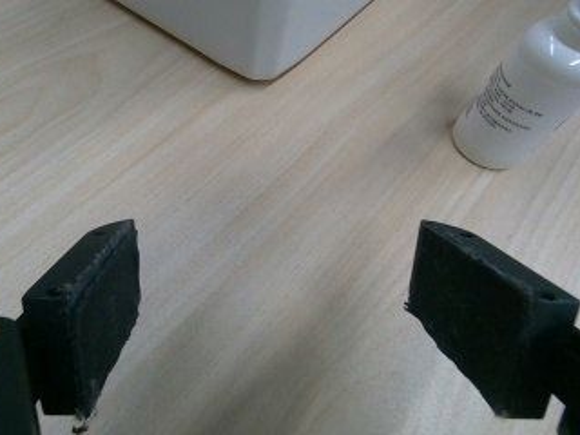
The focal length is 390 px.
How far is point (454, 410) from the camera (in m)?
0.123
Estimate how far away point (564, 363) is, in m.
0.065
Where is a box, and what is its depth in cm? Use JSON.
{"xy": [247, 28], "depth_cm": 15.3}
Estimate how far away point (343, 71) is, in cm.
19.2
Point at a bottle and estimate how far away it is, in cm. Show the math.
Position in the image: (533, 89)
Edge pixels: (515, 46), (574, 113)
Span in the image = √((574 - 515)² + (113 - 46)²) = 89 px
Physical span ≈ 3.1 cm
Depth = focal length · physical span / span in the image = 390 · 3.1 / 89 = 13.6 cm
